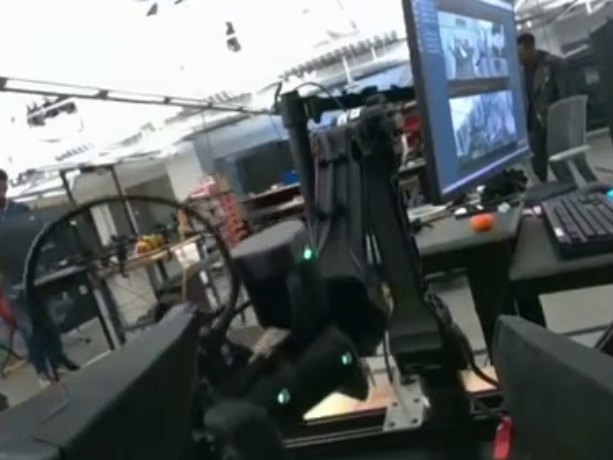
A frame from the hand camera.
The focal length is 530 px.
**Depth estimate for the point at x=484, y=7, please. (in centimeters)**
Approximately 116.1 cm.

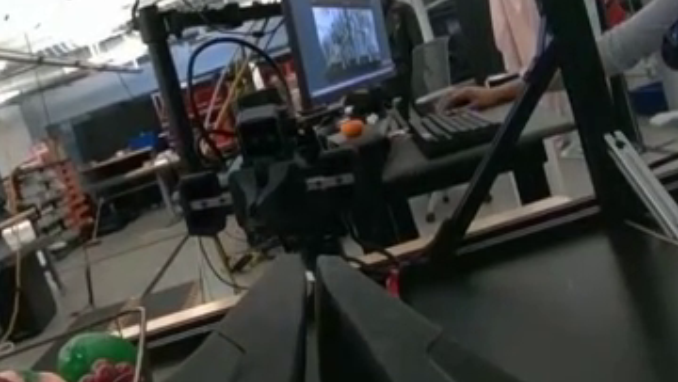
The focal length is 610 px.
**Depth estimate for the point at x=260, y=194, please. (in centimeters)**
Approximately 57.2 cm.

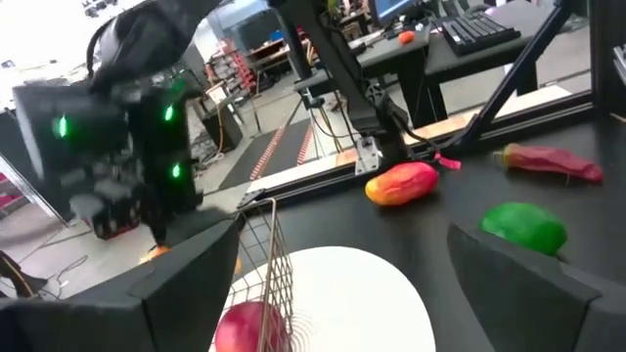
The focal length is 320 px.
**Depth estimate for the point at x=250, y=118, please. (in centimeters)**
Approximately 514.1 cm.

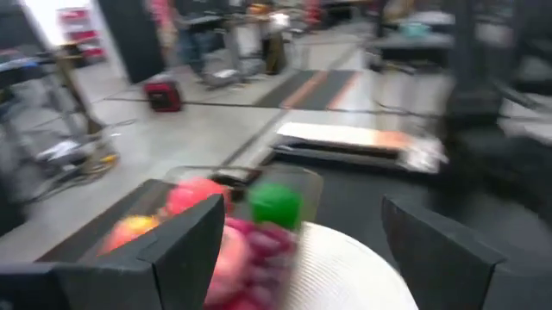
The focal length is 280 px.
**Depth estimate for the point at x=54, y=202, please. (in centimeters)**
Approximately 215.4 cm.

